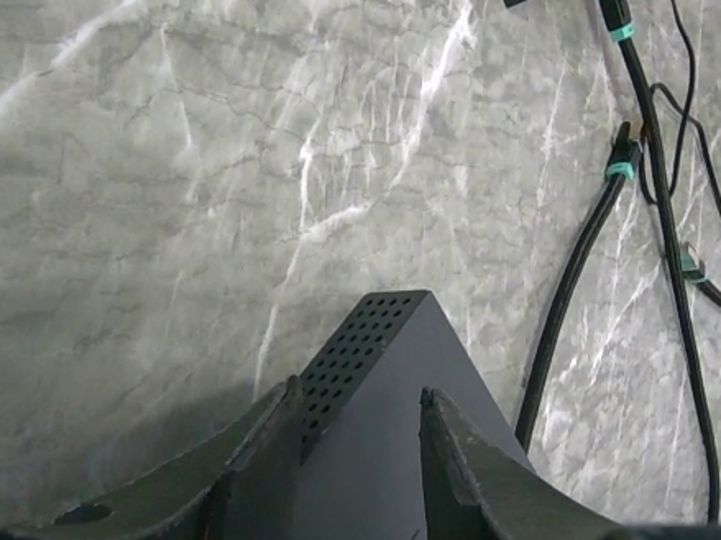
Of the spot at (583, 4) and the spot at (347, 156), the shallower in depth is the spot at (347, 156).
Comparing the spot at (288, 194) with the spot at (71, 209), the object at greater depth is the spot at (288, 194).
From the viewpoint of this photo, the spot at (298, 389) is 14.8cm away.
